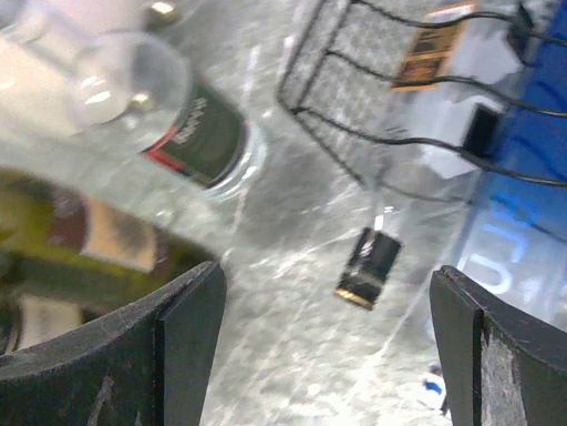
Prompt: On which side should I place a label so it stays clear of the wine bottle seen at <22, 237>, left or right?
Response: Right.

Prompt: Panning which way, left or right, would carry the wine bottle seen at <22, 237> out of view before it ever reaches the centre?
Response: Right.

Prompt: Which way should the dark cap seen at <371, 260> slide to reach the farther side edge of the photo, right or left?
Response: Left.

